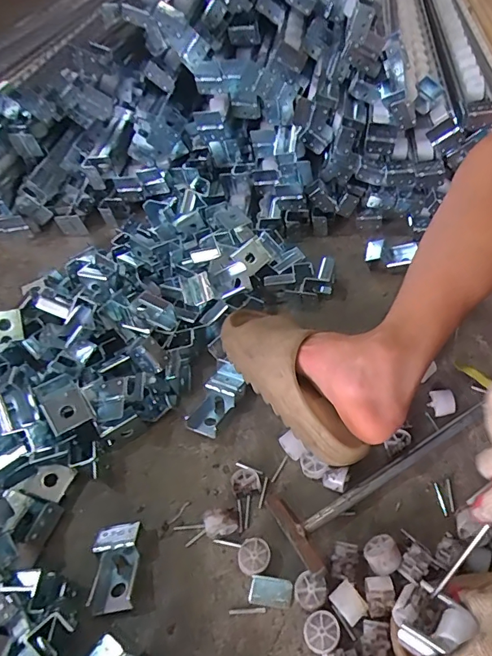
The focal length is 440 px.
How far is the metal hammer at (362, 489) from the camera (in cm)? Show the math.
Opposite edges: (267, 508), (481, 414)
Physical span parallel to the image plane: about 27.8 cm
Span in pixels = sqrt((481 - 267)^2 + (508 - 414)^2) = 234 px
Distance from the camera = focal length * physical span / span in pixels = 440 * 27.8 / 234 = 52.3 cm
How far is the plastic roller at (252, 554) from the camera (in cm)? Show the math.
Opposite edges: (252, 537), (251, 576)
Physical span parallel to the image plane: about 4.3 cm
Span in pixels = sqrt((252 - 251)^2 + (576 - 537)^2) = 39 px
Distance from the camera = focal length * physical span / span in pixels = 440 * 4.3 / 39 = 48.5 cm
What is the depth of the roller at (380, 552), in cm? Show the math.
Opposite edges: (372, 537), (392, 573)
Physical span parallel to the image plane: about 4.4 cm
Span in pixels = sqrt((392 - 372)^2 + (573 - 537)^2) = 41 px
Distance from the camera = focal length * physical span / span in pixels = 440 * 4.4 / 41 = 47.2 cm
